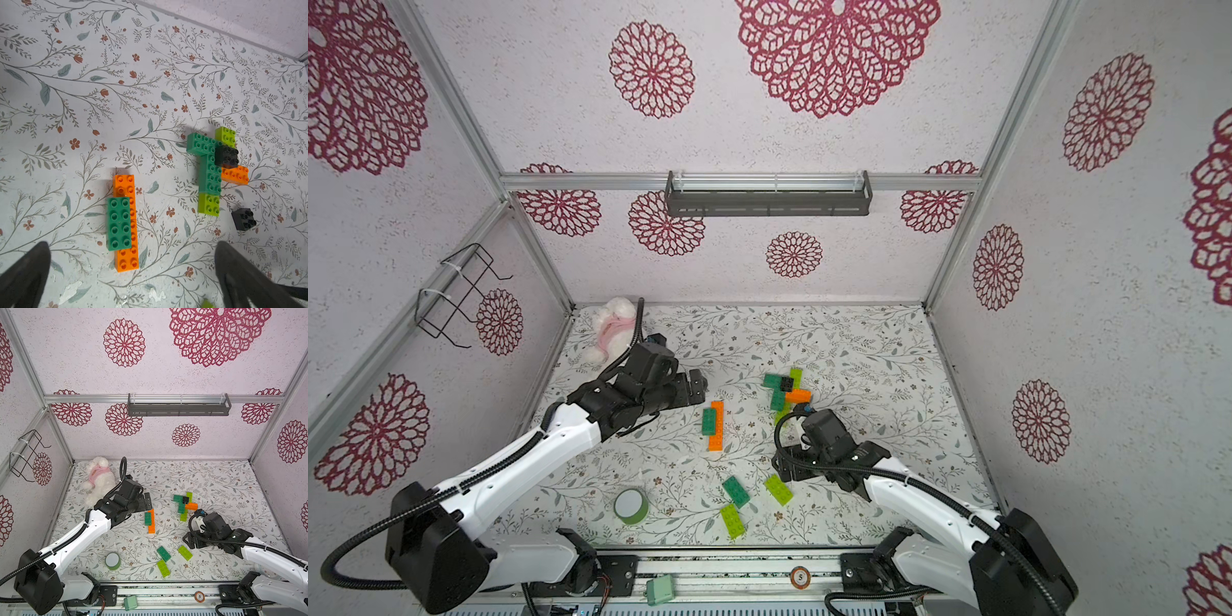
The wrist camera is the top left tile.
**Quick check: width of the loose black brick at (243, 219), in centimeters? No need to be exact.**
4 centimeters

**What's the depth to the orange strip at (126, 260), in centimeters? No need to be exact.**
25 centimeters

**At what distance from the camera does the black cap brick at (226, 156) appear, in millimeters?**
306 millimeters

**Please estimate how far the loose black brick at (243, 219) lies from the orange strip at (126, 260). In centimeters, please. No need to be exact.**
24 centimeters

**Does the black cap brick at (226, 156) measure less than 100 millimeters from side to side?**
yes

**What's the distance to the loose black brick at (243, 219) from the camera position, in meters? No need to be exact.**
0.33 meters

